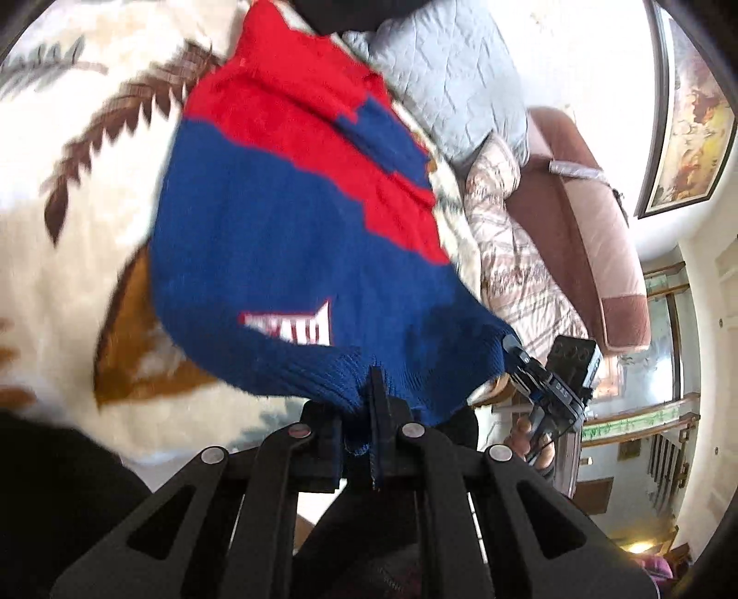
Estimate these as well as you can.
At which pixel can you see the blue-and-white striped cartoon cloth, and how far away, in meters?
blue-and-white striped cartoon cloth not found
Which is closer: the point at (x=539, y=307), the point at (x=370, y=145)?
point at (x=370, y=145)
Depth reading at the sweater at (x=295, y=239), in meters?
0.197
